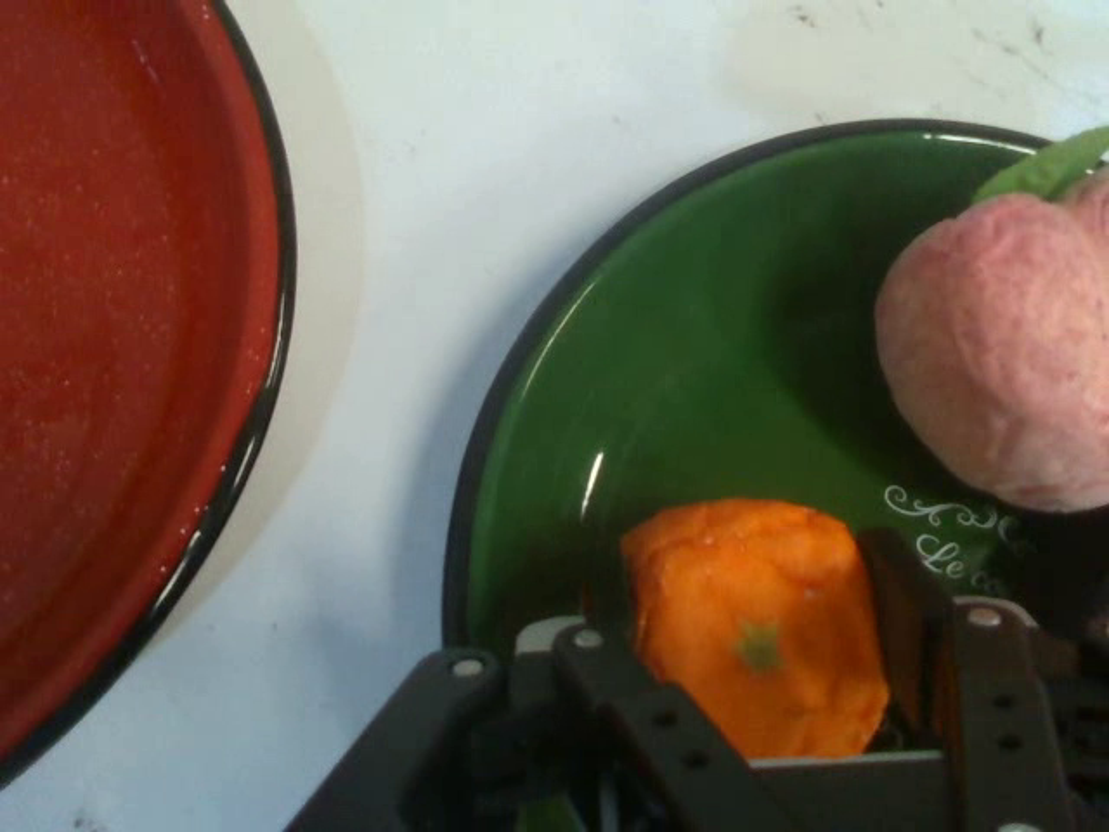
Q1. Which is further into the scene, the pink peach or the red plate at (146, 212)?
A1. the red plate

